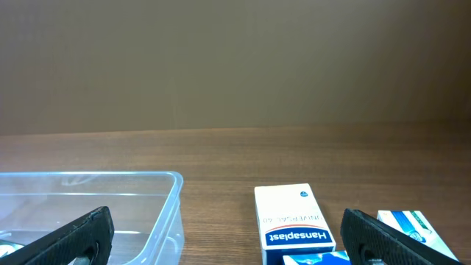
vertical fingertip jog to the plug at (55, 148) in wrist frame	Not in frame.
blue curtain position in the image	No blue curtain in view.
